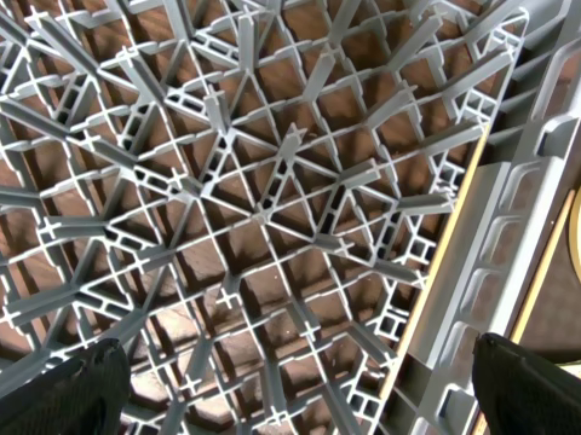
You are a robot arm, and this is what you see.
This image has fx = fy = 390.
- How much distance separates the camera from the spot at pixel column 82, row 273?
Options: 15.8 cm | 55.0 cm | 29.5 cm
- 29.5 cm
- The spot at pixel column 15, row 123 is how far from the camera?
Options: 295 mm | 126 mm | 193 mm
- 295 mm
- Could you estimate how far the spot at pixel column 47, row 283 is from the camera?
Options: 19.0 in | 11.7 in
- 11.7 in
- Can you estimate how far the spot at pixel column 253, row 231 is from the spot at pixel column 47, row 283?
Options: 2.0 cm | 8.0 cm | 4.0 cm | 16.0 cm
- 16.0 cm
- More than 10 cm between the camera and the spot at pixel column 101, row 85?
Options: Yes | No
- Yes
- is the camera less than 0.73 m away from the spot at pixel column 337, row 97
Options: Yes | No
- Yes
